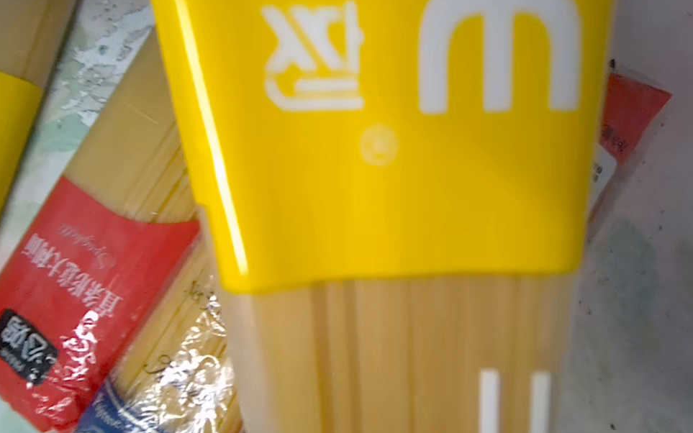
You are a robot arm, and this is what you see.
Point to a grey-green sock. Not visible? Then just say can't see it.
can't see it
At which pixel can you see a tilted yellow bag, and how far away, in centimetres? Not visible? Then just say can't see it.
column 381, row 73, 5 centimeters
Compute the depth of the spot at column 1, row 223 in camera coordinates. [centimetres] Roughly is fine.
32 centimeters
